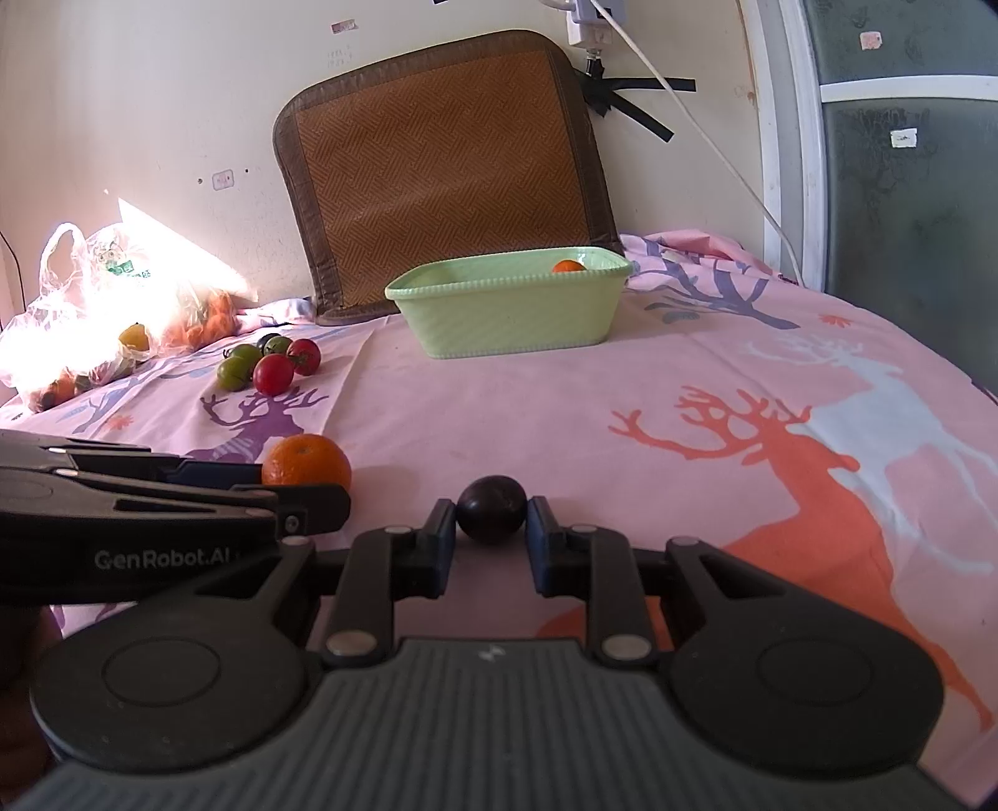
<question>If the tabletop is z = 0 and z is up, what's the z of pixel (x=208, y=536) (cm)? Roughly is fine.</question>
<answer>6 centimeters.</answer>
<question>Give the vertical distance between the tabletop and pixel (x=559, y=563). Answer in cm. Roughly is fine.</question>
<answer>4 centimeters.</answer>
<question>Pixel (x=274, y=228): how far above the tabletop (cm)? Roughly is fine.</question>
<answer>10 centimeters.</answer>
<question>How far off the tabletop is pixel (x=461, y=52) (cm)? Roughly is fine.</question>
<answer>29 centimeters.</answer>
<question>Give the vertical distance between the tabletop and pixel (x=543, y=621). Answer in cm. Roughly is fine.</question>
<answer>0 centimeters.</answer>
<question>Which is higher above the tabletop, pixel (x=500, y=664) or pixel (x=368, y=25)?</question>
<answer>Pixel (x=368, y=25).</answer>
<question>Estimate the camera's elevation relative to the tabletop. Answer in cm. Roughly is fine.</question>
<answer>12 centimeters.</answer>
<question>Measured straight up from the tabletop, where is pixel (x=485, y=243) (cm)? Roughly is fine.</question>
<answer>3 centimeters.</answer>
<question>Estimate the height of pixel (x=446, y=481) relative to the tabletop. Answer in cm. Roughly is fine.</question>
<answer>0 centimeters.</answer>
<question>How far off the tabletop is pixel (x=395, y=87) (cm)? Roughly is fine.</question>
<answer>25 centimeters.</answer>
